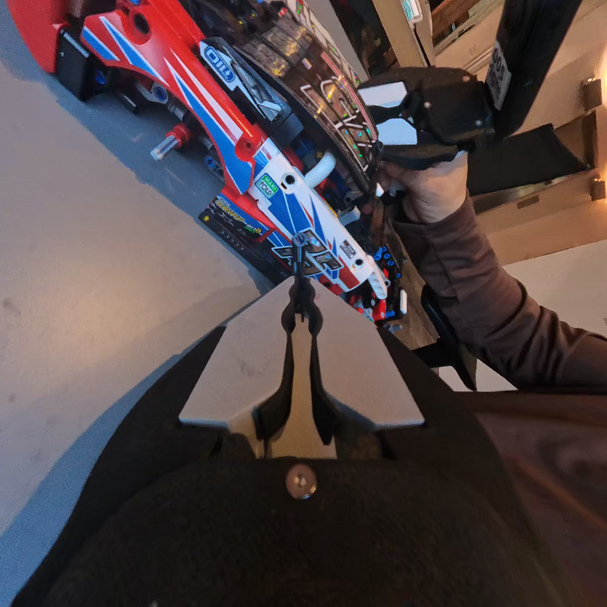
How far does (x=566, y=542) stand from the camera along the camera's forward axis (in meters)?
0.21

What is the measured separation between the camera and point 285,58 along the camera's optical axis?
0.11 meters

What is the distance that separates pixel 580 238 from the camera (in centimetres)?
465.6

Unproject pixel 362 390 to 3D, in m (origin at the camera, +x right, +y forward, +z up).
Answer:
(0.017, 0.072, -0.025)

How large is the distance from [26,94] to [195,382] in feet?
0.42

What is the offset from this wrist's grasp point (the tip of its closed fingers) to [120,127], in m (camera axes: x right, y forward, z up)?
(-0.085, -0.034, 0.067)

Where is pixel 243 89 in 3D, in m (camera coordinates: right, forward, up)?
(-0.024, 0.104, 0.087)

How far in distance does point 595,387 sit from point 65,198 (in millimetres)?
540

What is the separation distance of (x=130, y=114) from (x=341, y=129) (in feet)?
0.34

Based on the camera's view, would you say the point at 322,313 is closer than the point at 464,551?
No

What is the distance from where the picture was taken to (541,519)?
231 millimetres

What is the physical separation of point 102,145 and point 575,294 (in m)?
3.09

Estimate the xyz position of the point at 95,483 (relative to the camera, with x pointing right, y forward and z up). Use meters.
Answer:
(-0.043, 0.053, -0.037)

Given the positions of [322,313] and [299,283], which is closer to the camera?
[322,313]

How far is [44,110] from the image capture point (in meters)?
0.10

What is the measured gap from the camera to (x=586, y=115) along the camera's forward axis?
4.26 m

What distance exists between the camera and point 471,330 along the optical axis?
0.40 m

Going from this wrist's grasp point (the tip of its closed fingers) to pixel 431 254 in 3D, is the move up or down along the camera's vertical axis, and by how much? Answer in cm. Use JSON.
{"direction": "up", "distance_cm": 5.1}

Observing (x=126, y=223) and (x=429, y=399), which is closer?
(x=429, y=399)

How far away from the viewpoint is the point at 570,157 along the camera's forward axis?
780mm

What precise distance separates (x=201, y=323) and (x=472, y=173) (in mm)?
1155

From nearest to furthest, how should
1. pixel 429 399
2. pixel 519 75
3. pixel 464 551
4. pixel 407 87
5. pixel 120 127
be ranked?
pixel 464 551 → pixel 429 399 → pixel 120 127 → pixel 519 75 → pixel 407 87

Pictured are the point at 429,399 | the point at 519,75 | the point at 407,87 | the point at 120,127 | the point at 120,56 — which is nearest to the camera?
the point at 429,399

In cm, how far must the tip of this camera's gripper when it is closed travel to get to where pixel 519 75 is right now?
20.0

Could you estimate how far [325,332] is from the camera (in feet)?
0.30

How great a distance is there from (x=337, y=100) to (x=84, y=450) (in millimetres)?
176

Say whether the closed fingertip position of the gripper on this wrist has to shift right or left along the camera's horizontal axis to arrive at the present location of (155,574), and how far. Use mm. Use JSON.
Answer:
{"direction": "left", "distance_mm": 23}
